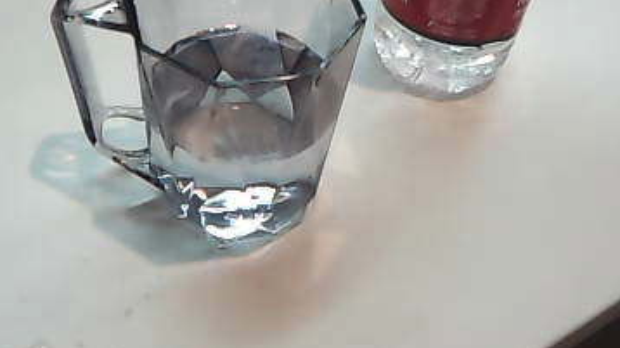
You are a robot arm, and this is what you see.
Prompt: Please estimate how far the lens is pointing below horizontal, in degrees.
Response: About 53 deg

